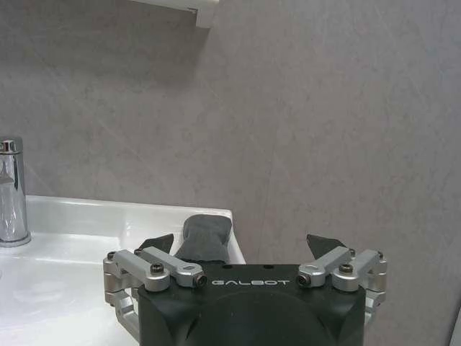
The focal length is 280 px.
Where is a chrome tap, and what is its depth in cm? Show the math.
Pixel: (15, 234)
Edges: (15, 137), (15, 246)
Apparent span = 246 − 137 = 109 px
True span ≈ 19.0 cm
Depth = focal length × true span ÷ apparent span = 280 × 19.0 ÷ 109 = 48.8 cm
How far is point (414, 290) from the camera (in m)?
0.730
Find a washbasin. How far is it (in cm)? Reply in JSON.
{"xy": [52, 286], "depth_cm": 44.2}
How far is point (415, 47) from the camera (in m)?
0.589
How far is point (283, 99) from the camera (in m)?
0.583
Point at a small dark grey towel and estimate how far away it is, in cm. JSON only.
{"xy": [205, 232], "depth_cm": 48.8}
